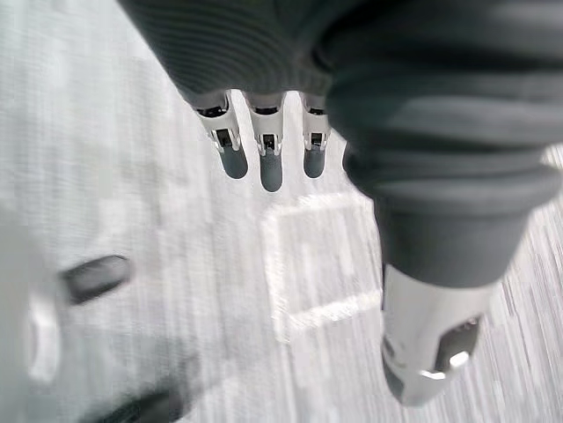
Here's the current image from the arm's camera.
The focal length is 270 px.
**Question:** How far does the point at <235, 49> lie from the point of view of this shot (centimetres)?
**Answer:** ~5.5 centimetres.

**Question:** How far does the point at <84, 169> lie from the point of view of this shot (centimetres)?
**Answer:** ~48.6 centimetres.

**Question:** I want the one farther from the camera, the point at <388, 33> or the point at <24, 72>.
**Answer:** The point at <24, 72>.

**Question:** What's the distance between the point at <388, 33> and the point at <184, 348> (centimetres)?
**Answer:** ~58.2 centimetres.

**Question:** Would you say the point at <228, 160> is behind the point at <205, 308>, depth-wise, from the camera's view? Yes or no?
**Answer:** No.

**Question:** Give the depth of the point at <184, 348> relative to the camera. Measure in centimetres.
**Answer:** ~50.7 centimetres.

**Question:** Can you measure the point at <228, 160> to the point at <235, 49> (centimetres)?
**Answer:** ~10.0 centimetres.

